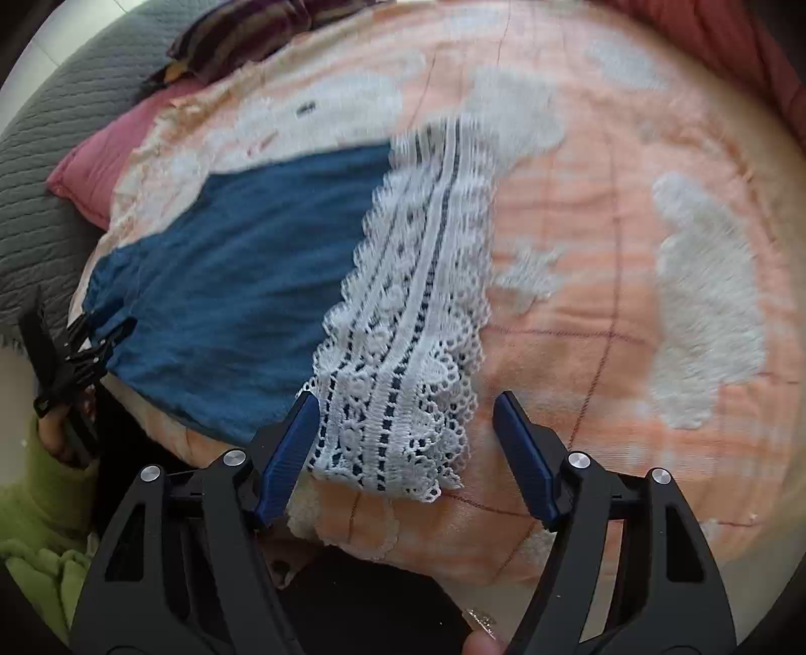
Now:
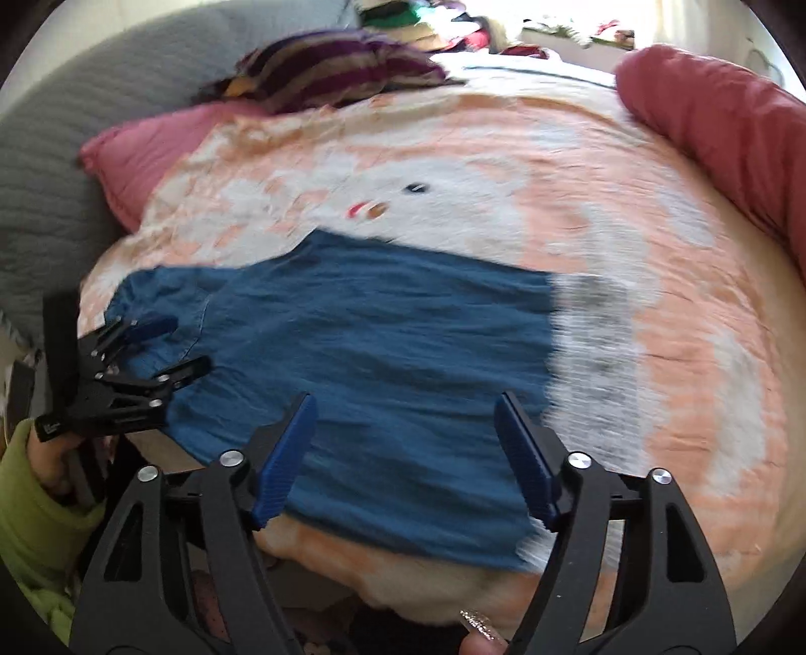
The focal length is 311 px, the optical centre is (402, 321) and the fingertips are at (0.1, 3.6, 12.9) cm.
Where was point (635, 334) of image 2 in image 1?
[518, 182]
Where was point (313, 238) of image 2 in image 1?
[207, 183]
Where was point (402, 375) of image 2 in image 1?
[240, 278]
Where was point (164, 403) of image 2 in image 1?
[102, 358]
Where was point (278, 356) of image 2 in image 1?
[173, 289]
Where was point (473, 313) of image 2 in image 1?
[306, 201]
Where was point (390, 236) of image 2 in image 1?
[266, 158]
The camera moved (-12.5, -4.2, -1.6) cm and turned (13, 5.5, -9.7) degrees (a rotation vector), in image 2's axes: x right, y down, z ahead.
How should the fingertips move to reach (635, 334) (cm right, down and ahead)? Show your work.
In image 1: (518, 182)
Lens distortion: too large to triangulate
Depth by eye: about 19.6 cm
Right of the camera: about 18.6 cm
Down from the camera: about 1.0 cm
Offset = (right, down, depth) - fingertips = (18.6, 1.0, 19.6) - (0.1, 3.6, 12.9) = (18.5, -2.6, 6.7) cm
Would closing now pinch that exact spot? no
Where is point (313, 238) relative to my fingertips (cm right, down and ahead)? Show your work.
In image 1: (207, 183)
Lens distortion: too large to triangulate
Depth by eye: about 29.0 cm
Right of the camera: about -8.7 cm
Down from the camera: about -8.2 cm
Offset = (right, down, depth) - fingertips = (-8.7, -8.2, 29.0) - (0.1, 3.6, 12.9) = (-8.8, -11.8, 16.1) cm
Would closing now pinch that exact spot? no
